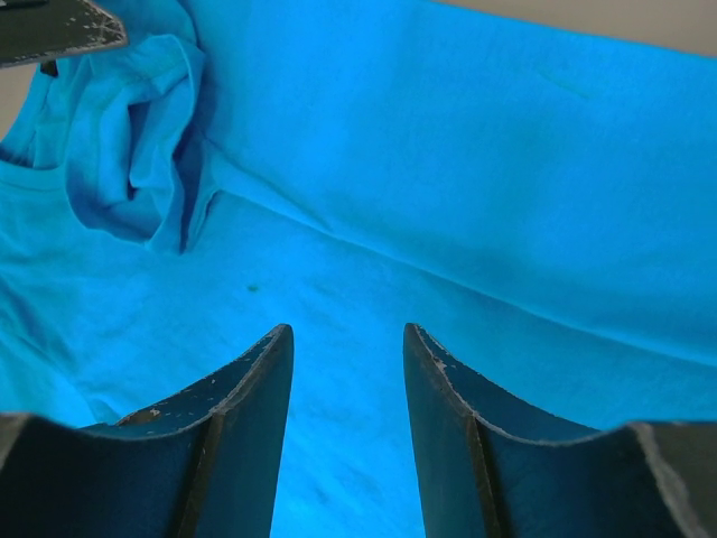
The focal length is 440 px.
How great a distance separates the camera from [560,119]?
0.177 m

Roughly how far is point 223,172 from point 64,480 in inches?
9.07

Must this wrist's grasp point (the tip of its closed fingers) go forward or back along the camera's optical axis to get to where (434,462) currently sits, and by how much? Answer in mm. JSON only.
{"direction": "back", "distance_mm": 54}

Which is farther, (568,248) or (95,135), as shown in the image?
(95,135)

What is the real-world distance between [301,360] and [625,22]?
207 millimetres

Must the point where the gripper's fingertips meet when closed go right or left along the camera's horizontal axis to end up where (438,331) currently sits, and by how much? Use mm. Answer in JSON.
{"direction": "right", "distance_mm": 41}

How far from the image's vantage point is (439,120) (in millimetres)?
199

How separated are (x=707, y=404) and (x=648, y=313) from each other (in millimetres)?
38

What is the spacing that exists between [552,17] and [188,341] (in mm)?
252

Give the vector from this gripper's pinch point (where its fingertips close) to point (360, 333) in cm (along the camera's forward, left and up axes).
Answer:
(7.0, -0.5, -1.0)

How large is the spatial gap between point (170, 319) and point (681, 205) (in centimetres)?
26.8

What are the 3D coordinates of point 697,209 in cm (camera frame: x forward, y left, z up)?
(15.8, -12.4, 2.3)

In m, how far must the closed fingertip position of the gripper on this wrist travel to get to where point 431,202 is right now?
0.083

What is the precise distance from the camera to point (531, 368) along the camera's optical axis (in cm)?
18.5

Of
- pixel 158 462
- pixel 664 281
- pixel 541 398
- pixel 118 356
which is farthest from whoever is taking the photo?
pixel 118 356

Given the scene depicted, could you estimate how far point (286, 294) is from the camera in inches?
9.32

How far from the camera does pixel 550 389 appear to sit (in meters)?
0.182

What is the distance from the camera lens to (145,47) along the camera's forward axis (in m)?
0.256

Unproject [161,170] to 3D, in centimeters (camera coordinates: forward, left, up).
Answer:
(25.1, 11.3, 5.9)

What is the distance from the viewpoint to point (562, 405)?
180mm

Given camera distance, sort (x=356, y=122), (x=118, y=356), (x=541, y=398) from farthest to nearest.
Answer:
(x=118, y=356), (x=356, y=122), (x=541, y=398)

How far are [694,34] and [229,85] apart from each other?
0.217 meters

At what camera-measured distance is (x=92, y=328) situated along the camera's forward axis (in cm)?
30.3

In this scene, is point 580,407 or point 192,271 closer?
point 580,407

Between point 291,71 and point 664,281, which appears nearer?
point 664,281

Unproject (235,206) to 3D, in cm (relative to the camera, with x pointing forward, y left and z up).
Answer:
(24.9, 7.0, 3.7)

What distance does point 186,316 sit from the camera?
0.267 metres
